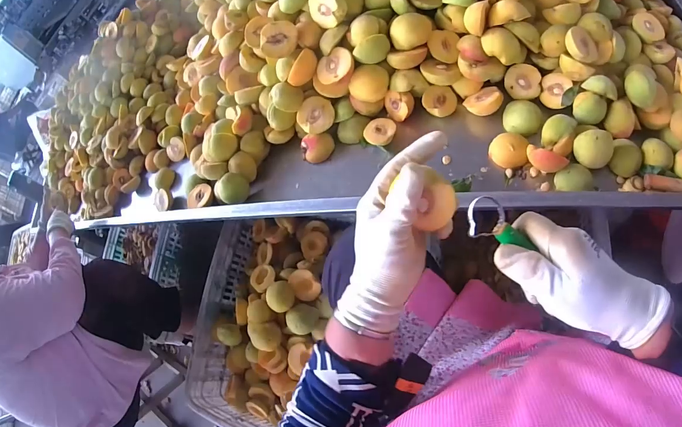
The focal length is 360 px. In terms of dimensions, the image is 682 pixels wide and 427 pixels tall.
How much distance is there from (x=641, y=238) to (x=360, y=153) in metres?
0.772

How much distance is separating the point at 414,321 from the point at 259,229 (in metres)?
0.531

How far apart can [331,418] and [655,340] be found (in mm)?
304

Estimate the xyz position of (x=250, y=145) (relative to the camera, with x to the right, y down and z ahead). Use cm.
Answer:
(-17.7, -13.1, 67.7)

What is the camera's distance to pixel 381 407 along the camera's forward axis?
0.328m

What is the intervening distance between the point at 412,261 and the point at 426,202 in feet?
0.184

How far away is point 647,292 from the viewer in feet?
0.674

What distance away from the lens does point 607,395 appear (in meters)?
0.183

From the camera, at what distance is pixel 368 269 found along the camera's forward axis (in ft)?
1.047

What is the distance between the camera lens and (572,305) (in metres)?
0.223

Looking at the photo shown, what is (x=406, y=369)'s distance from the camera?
344mm

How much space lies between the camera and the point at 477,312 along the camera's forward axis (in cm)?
47.8

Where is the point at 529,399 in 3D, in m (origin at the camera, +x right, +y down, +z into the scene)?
(0.137, 0.140, 0.217)

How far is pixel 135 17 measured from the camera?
960 mm

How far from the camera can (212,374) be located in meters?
0.818

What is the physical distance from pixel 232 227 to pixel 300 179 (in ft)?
0.937

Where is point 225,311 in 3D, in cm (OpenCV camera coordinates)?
(-30.4, 24.0, 87.1)

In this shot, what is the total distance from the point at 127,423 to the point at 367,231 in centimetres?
91.5
